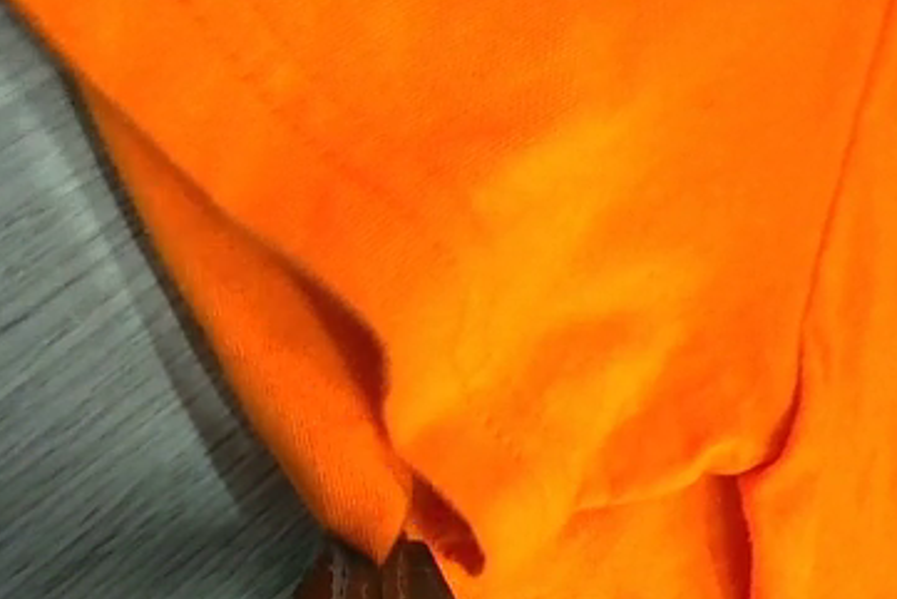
In this image, how far are the gripper's fingertips from the orange cloth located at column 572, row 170?
a: 317 mm
b: 692 mm
c: 146 mm
d: 67 mm
d
